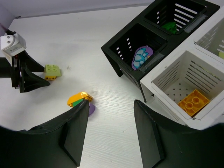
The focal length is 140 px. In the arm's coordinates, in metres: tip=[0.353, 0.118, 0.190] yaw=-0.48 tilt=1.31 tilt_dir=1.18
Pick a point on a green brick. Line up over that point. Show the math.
Green brick: pixel (169, 26)
Spot straight below the gripper: (137, 127)
Error right in the image: about 0.101 m
Error up in the image: about 0.209 m
Image right, in the arm's axes = (cos(yaw), sin(yaw)) = (cos(-0.48), sin(-0.48)) = (0.887, -0.462)
Image up, in the arm's axes = (-sin(yaw), cos(yaw)) = (0.462, 0.887)
Move = error right * image right + error up * image up = 0.101 * (0.887, -0.462) + 0.209 * (0.462, 0.887) = (0.186, 0.139) m
Goal = tip + move = (0.353, 0.118) + (0.186, 0.139) = (0.539, 0.257) m
Distance to move = sqrt(0.186^2 + 0.139^2) = 0.232 m
Lined up before the move (within 0.02 m)? 0.232 >= 0.02, so no
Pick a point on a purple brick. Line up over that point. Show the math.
Purple brick: pixel (142, 57)
Spot straight below the gripper: (137, 127)
Error right in the image: about 0.031 m
Error up in the image: about 0.130 m
Image right, in the arm's axes = (cos(yaw), sin(yaw)) = (cos(-0.48), sin(-0.48)) = (0.887, -0.462)
Image up, in the arm's axes = (-sin(yaw), cos(yaw)) = (0.462, 0.887)
Move = error right * image right + error up * image up = 0.031 * (0.887, -0.462) + 0.130 * (0.462, 0.887) = (0.088, 0.101) m
Goal = tip + move = (0.353, 0.118) + (0.088, 0.101) = (0.441, 0.219) m
Distance to move = sqrt(0.088^2 + 0.101^2) = 0.134 m
Lined up before the move (within 0.02 m)? 0.134 >= 0.02, so no
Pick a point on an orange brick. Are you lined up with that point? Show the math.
Orange brick: pixel (192, 102)
Spot straight below the gripper: (137, 127)
Error right in the image: about 0.112 m
Error up in the image: about 0.034 m
Image right, in the arm's axes = (cos(yaw), sin(yaw)) = (cos(-0.48), sin(-0.48)) = (0.887, -0.462)
Image up, in the arm's axes = (-sin(yaw), cos(yaw)) = (0.462, 0.887)
Move = error right * image right + error up * image up = 0.112 * (0.887, -0.462) + 0.034 * (0.462, 0.887) = (0.115, -0.022) m
Goal = tip + move = (0.353, 0.118) + (0.115, -0.022) = (0.468, 0.096) m
Distance to move = sqrt(0.115^2 + (-0.022)^2) = 0.117 m
Lined up (within 0.02 m)? 0.117 >= 0.02, so no
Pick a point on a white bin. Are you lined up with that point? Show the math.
White bin: pixel (164, 66)
Spot straight below the gripper: (137, 127)
Error right in the image: about 0.066 m
Error up in the image: about 0.070 m
Image right, in the arm's axes = (cos(yaw), sin(yaw)) = (cos(-0.48), sin(-0.48)) = (0.887, -0.462)
Image up, in the arm's axes = (-sin(yaw), cos(yaw)) = (0.462, 0.887)
Move = error right * image right + error up * image up = 0.066 * (0.887, -0.462) + 0.070 * (0.462, 0.887) = (0.091, 0.032) m
Goal = tip + move = (0.353, 0.118) + (0.091, 0.032) = (0.444, 0.150) m
Distance to move = sqrt(0.091^2 + 0.032^2) = 0.096 m
Lined up (within 0.02 m)? 0.096 >= 0.02, so no
